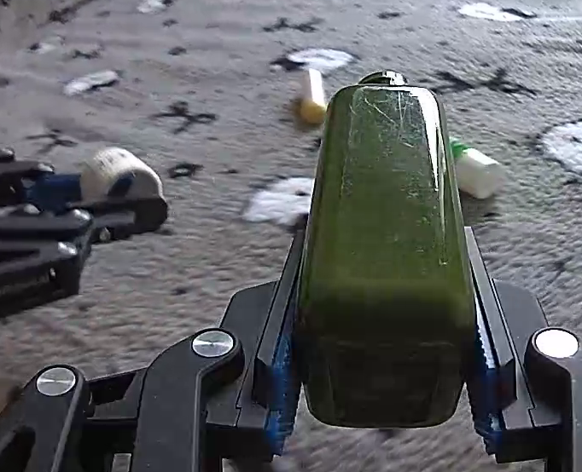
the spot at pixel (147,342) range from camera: 29.3 cm.
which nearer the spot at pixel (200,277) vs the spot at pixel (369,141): The spot at pixel (369,141).
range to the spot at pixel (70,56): 74.5 cm.
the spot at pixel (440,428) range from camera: 21.7 cm.
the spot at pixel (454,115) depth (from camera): 40.5 cm.
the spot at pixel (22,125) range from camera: 57.5 cm.
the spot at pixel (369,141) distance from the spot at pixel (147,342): 22.8 cm.
